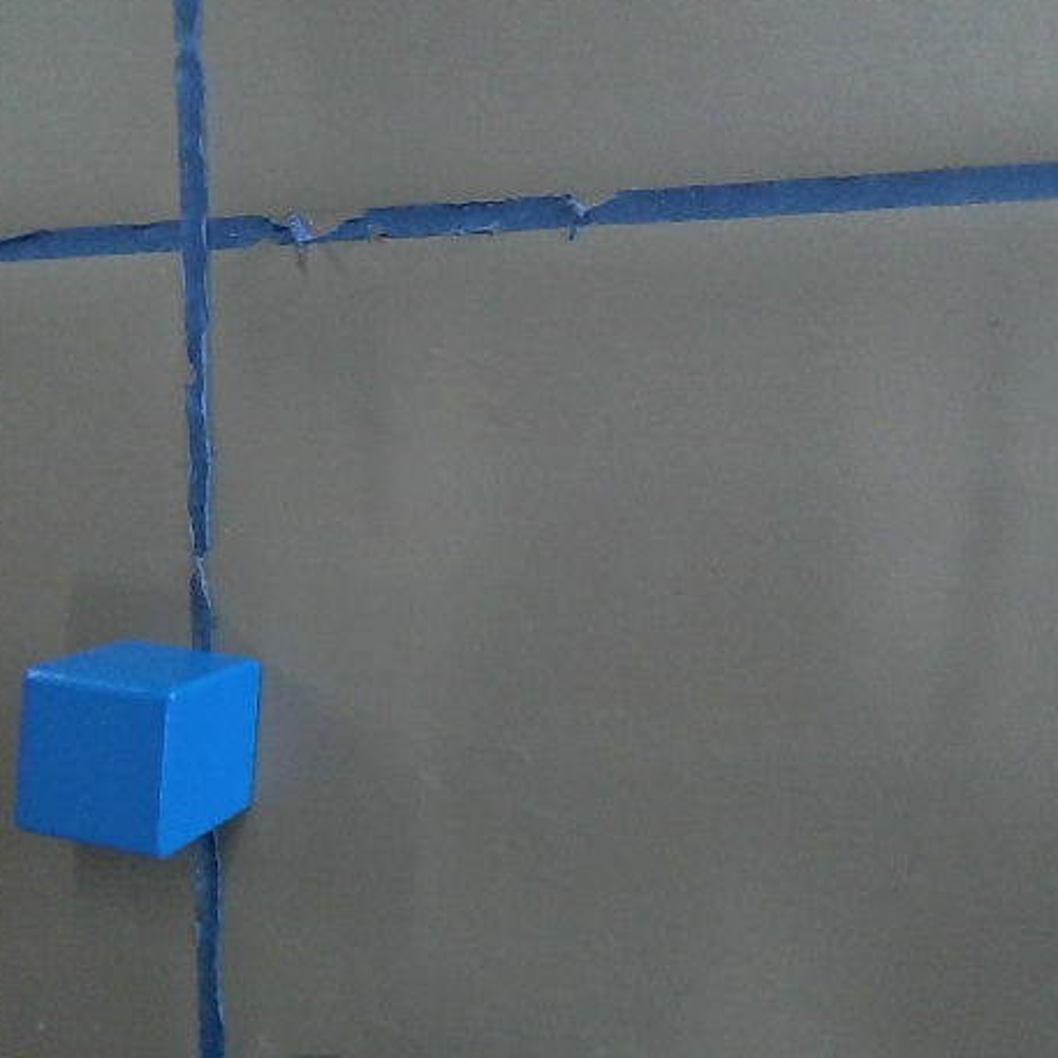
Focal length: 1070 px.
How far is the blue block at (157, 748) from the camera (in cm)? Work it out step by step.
Real size: about 6.7 cm
Edges: (22, 739), (253, 756)
Size in pixels = sqrt((253 - 22)^2 + (756 - 739)^2) = 232 px
Depth = focal length * real size / size in pixels = 1070 * 6.7 / 232 = 30.9 cm
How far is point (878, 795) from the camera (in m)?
0.308
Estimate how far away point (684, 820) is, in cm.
32.1
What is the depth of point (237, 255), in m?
0.344
